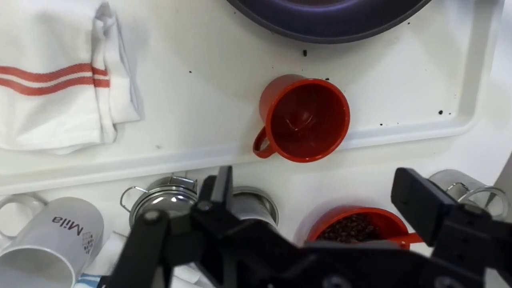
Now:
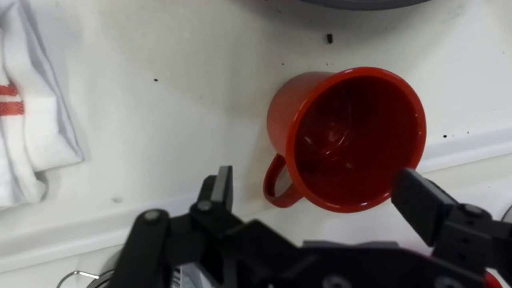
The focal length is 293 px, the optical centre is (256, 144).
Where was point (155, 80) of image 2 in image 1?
[190, 72]
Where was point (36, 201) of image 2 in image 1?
[110, 142]
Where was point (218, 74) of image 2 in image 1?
[230, 71]
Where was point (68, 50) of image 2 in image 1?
[138, 49]
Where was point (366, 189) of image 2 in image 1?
[313, 150]
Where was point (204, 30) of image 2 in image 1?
[224, 42]
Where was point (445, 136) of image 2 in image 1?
[381, 124]
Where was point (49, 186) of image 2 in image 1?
[117, 133]
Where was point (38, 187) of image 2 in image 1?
[113, 133]
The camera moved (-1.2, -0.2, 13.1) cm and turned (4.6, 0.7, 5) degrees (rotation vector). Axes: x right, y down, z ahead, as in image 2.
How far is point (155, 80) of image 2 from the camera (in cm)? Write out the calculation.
In image 1: (190, 72)
Lens distortion: small
Corrected for the turn = (190, 72) rotated by (-4.6, -0.7, -5) degrees = (182, 102)
Parallax in x = 182 - 155 = 27 px
Pixels from centre = 182 - 256 = -74 px
Depth = (focal length * move right - pixels from centre * move ahead) / parallax = (293 * (-1.2) - (-74) * 13.1) / 27 = (-351.6 - (-969.4)) / 27 = 617.8 / 27 = 22.9 cm
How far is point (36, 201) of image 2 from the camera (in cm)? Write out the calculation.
In image 1: (110, 142)
Lens distortion: small
Corrected for the turn = (110, 142) rotated by (-4.6, -0.7, -5) degrees = (106, 179)
Parallax in x = 106 - 36 = 70 px
Pixels from centre = 106 - 256 = -150 px
Depth = (focal length * move right - pixels from centre * move ahead) / parallax = (293 * (-1.2) - (-150) * 13.1) / 70 = (-351.6 - (-1965)) / 70 = 1613.4 / 70 = 23.0 cm
